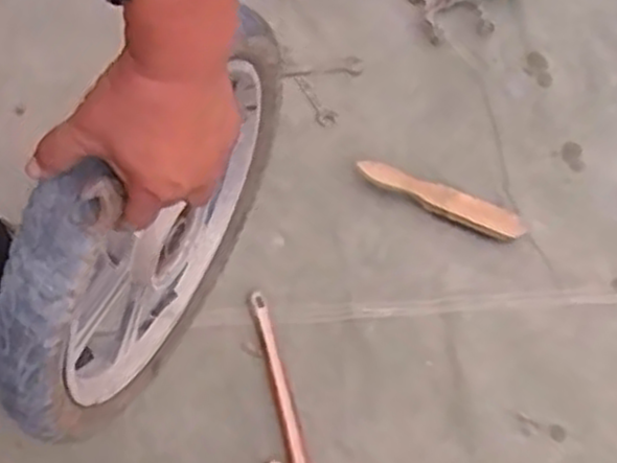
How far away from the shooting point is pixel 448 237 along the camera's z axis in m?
1.194

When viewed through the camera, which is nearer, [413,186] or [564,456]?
[564,456]

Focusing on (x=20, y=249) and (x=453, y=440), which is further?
(x=453, y=440)

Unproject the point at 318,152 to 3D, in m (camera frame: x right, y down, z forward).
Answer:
(0.014, -0.119, 1.215)

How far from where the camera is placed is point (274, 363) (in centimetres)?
109.7

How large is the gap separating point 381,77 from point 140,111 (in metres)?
0.918

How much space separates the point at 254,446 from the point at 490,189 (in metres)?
0.525

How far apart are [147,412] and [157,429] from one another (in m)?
0.026

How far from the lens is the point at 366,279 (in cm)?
116.0

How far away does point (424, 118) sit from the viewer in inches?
51.03

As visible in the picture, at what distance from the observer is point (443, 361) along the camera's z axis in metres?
1.116

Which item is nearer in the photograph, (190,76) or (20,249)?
(190,76)

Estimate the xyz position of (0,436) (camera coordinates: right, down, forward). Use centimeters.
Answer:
(-40.2, 26.8, 101.0)

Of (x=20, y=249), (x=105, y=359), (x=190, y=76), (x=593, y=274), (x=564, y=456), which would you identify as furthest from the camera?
(x=593, y=274)

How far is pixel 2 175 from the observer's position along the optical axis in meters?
1.219

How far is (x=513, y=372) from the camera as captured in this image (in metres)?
1.107

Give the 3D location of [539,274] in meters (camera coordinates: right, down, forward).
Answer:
(0.332, 0.064, 1.173)

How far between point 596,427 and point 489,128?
0.483 meters

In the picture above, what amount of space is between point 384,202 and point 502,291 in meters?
0.216

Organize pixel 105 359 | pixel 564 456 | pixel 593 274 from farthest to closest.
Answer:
1. pixel 593 274
2. pixel 564 456
3. pixel 105 359

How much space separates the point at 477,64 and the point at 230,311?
1.904ft

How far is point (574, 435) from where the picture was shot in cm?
107.2

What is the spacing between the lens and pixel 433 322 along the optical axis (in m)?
1.143
